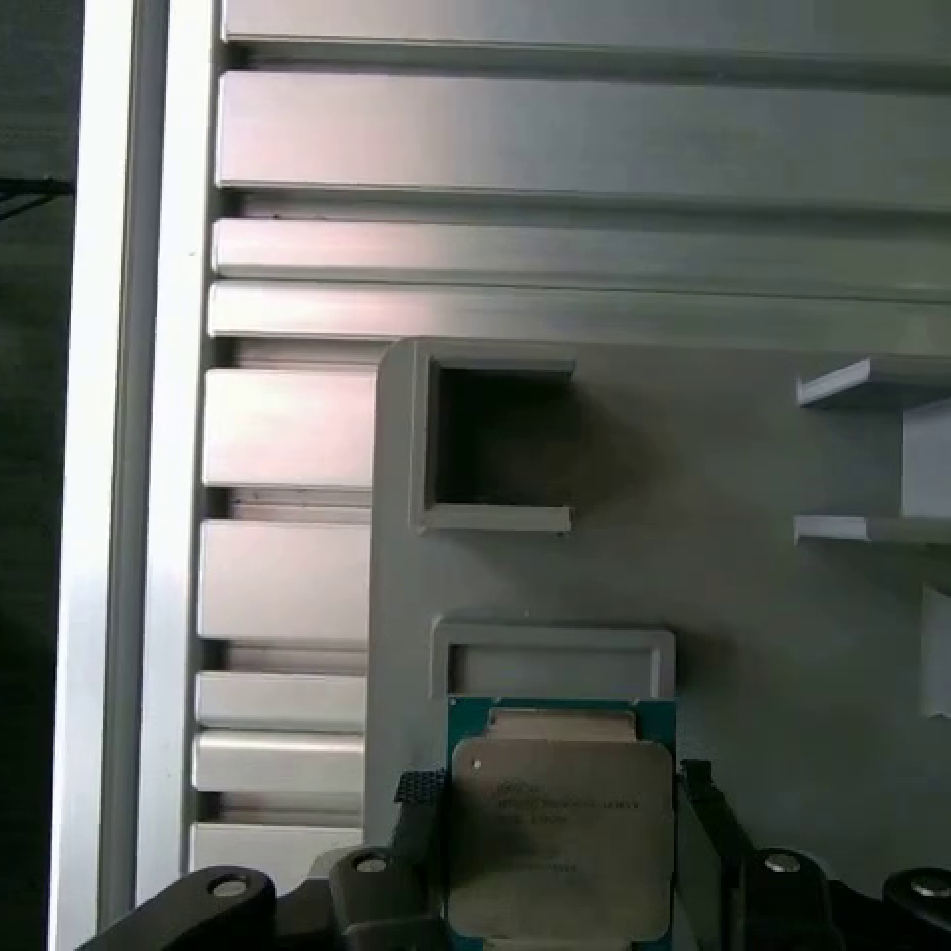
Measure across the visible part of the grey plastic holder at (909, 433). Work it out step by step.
Physical size ~ 3.8 cm
Endpoints: (908, 541), (911, 359)
Size in pixels = sqrt((911 - 908)**2 + (541 - 359)**2) = 182 px
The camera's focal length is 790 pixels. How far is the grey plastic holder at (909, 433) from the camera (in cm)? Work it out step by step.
Distance = focal length * physical size / size in pixels = 790 * 3.8 / 182 = 16.5 cm
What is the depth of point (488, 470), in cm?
20.0
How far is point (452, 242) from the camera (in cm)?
20.9
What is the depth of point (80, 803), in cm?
20.5
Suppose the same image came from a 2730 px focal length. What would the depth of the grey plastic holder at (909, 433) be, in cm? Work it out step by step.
Distance = focal length * physical size / size in pixels = 2730 * 3.8 / 182 = 57.0 cm
